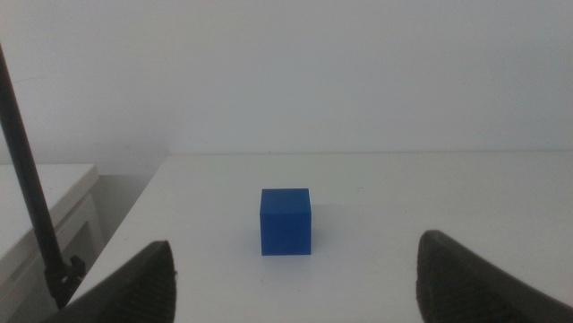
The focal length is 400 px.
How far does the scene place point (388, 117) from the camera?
2.060ft

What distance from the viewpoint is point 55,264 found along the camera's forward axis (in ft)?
1.57

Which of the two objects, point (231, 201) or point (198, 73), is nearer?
point (231, 201)

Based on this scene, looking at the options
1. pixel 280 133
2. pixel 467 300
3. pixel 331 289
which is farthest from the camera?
pixel 280 133

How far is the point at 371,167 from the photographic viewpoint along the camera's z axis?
0.61 m

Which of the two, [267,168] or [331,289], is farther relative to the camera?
[267,168]

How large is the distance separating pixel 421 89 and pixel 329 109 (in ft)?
0.46

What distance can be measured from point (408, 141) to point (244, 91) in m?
0.27

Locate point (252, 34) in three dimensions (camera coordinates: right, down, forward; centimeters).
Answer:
(-4.9, -18.0, 57.7)

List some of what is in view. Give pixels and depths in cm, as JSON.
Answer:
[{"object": "thin dark rod", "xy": [32, 179], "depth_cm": 42.8}, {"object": "blue cube", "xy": [286, 221], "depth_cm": 40.2}]

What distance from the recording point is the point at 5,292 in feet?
1.41

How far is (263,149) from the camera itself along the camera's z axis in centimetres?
65.5

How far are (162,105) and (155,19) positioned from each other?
0.411 feet

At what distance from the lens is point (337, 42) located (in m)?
0.58

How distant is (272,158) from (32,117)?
37.9 centimetres

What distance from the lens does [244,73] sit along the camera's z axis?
1.972 feet

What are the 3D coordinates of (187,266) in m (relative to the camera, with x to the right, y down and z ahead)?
(-0.100, 0.106, 0.413)

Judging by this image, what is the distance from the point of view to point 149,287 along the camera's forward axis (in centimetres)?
9.9
